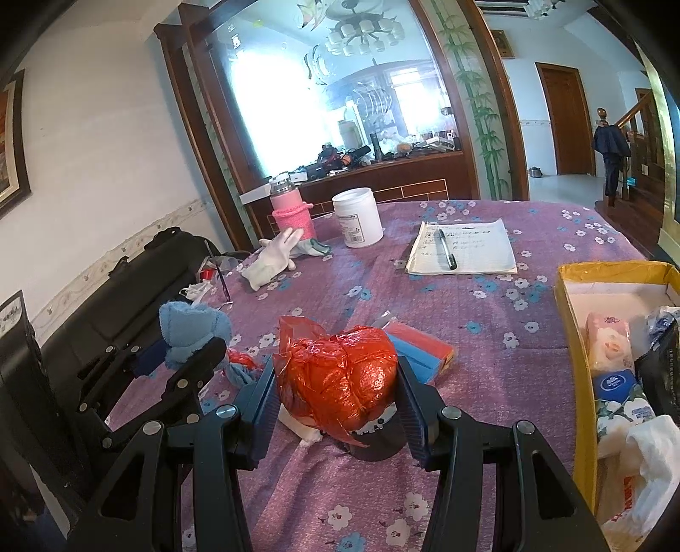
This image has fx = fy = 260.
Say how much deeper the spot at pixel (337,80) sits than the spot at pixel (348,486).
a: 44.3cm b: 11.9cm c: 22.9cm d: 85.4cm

d

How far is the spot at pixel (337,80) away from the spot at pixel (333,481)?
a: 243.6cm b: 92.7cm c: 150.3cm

c

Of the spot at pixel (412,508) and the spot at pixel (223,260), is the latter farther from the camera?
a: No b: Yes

b

